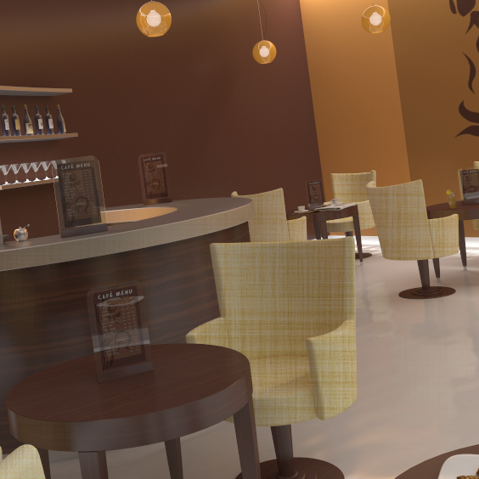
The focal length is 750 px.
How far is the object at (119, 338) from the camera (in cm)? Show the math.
Opposite edges: (113, 285), (126, 375)
Actual size ≈ 32.8 cm
Size in pixels = sqrt((126 - 113)^2 + (375 - 285)^2) = 91 px
Distance from the camera = focal length * actual size / size in pixels = 750 * 32.8 / 91 = 270.3 cm
